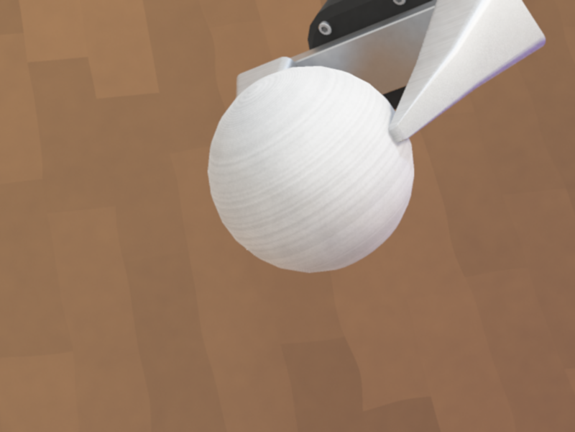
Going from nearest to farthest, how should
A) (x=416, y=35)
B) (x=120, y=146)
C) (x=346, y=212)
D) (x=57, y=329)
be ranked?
(x=346, y=212)
(x=416, y=35)
(x=57, y=329)
(x=120, y=146)

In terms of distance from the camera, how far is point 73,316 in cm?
163.5

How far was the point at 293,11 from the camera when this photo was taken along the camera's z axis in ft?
6.234

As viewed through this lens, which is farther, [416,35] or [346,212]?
[416,35]

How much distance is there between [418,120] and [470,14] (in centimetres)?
4.1

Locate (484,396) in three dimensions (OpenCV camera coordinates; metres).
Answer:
(0.166, 0.152, 1.602)

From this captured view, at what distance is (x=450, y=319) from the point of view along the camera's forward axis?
165.4cm

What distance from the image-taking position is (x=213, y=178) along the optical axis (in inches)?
23.80

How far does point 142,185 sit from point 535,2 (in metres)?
0.467

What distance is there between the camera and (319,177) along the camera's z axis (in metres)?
0.583

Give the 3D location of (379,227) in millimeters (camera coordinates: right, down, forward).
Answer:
(29, 4, 599)

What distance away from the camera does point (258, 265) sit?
1.683 metres

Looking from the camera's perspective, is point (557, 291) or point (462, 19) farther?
point (557, 291)

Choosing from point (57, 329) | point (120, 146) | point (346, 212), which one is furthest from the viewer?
point (120, 146)

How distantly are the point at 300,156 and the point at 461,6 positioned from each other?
8.0cm

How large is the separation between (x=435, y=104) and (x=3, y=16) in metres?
1.324

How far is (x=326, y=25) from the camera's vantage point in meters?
0.666

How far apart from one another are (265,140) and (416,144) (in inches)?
47.61

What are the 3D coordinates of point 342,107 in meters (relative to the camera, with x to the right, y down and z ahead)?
(0.017, -0.034, 0.590)

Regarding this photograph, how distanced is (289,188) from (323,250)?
2.5 centimetres

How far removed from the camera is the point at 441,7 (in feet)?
2.048

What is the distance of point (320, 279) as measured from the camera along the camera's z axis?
167.6cm

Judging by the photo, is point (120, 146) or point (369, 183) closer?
point (369, 183)
